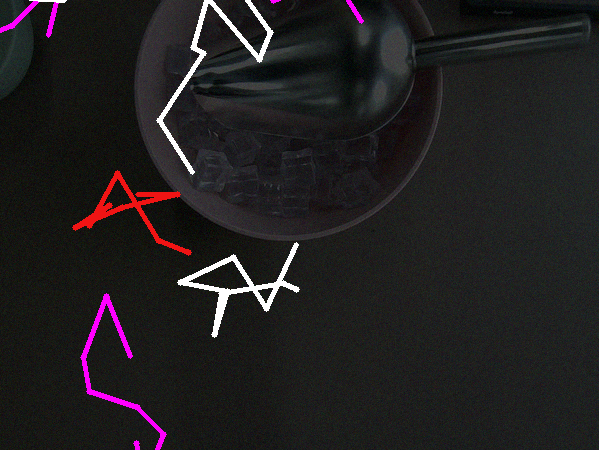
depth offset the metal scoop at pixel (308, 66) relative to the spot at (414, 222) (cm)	-10.2
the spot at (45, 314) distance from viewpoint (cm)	38.3
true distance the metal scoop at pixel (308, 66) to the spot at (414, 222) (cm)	16.8
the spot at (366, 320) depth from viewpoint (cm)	37.2
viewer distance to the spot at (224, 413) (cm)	37.8
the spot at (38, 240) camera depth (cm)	38.3
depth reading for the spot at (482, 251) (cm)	36.7
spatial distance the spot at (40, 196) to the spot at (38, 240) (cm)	3.9
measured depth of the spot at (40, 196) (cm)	38.2
